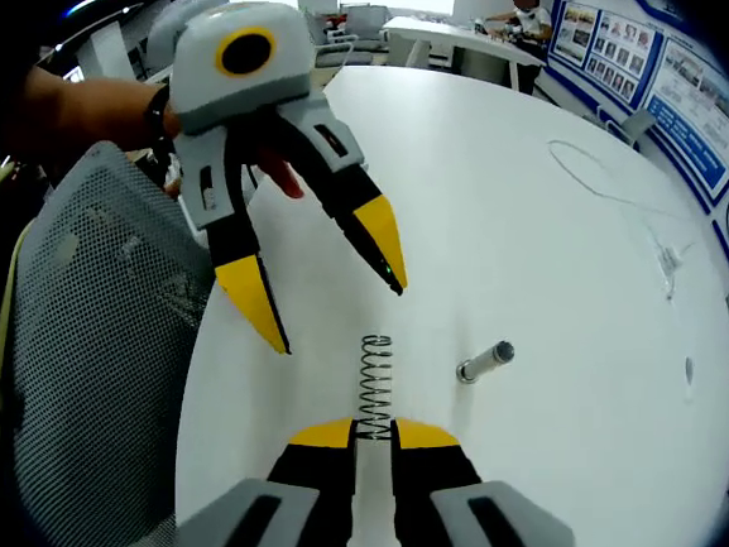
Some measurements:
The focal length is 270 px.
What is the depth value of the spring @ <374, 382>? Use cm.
Approximately 16.5 cm.
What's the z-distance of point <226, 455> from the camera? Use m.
Around 0.136 m.
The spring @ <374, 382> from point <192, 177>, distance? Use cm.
Close to 16.3 cm.
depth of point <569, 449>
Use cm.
12.6 cm, roughly.
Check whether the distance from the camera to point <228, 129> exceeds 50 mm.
Yes.
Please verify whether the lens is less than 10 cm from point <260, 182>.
No.
